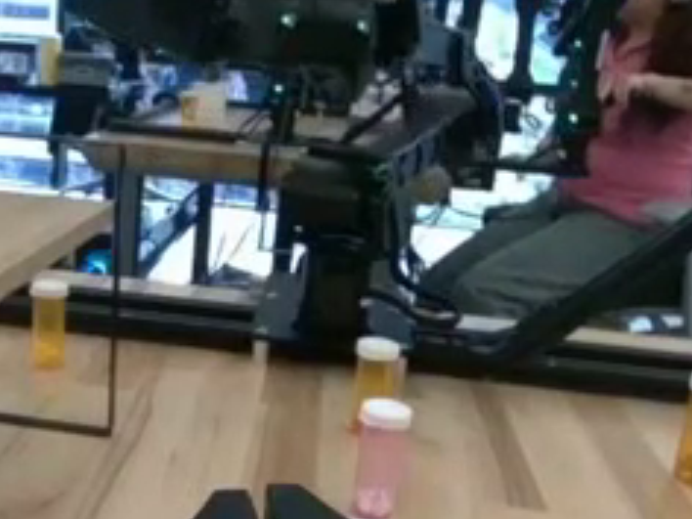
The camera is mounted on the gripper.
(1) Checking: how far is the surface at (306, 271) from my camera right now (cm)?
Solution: It's 76 centimeters away.
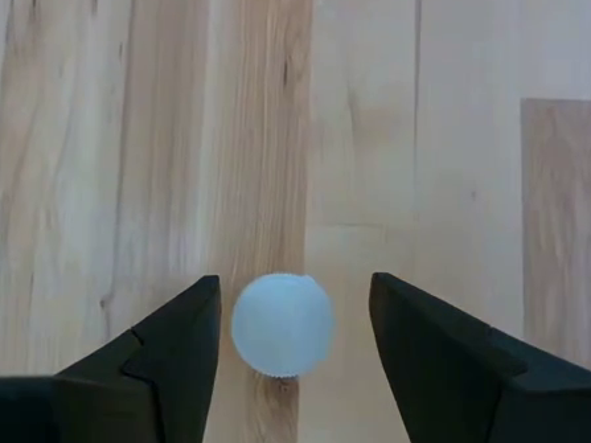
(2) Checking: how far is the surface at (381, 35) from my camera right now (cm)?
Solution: It's 18 centimeters away.
